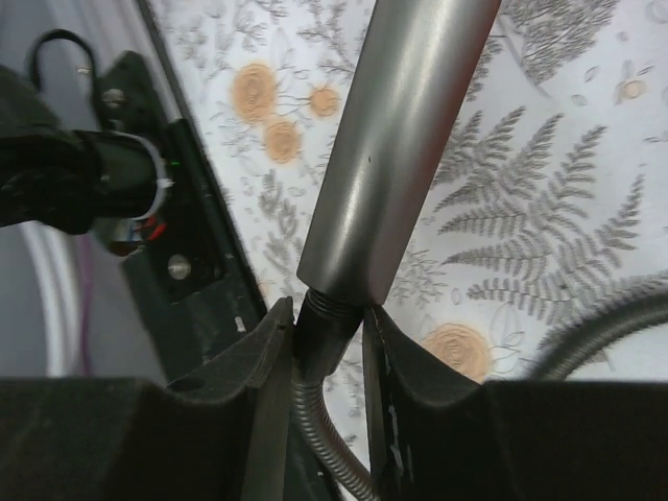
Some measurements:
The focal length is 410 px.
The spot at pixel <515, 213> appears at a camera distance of 21 centimeters.
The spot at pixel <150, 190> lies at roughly 30 centimeters from the camera.
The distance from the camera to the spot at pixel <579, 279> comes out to 20 centimeters.
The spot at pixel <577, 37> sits 19 centimeters from the camera.
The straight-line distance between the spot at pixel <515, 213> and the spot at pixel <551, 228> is 2 centimeters.
